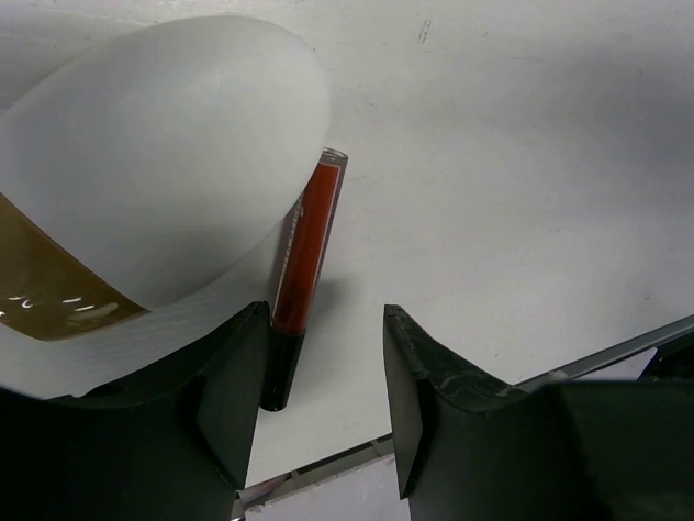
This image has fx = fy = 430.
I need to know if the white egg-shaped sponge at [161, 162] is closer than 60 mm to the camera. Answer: no
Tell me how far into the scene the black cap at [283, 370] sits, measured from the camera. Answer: ~165 mm
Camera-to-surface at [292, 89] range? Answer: ~109 mm
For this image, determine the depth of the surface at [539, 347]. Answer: ~284 mm
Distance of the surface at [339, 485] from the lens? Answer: ~236 mm
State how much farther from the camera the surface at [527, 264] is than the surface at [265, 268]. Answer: ~78 mm
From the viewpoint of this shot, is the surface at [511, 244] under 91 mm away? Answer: no
